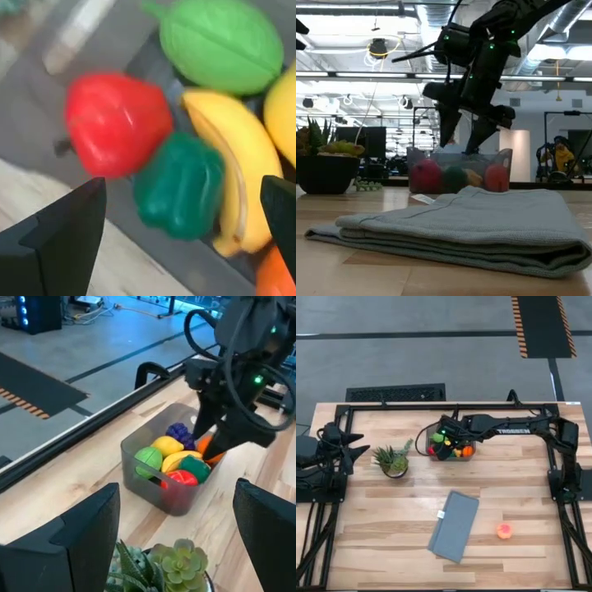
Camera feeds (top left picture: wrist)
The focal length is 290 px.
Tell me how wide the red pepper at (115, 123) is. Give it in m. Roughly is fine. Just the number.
0.05

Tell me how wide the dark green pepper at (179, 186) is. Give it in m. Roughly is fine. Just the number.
0.04

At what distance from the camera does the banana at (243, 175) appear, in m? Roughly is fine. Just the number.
0.15

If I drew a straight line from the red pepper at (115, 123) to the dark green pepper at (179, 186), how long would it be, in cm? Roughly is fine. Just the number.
4

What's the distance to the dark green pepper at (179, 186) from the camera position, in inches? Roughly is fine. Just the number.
5

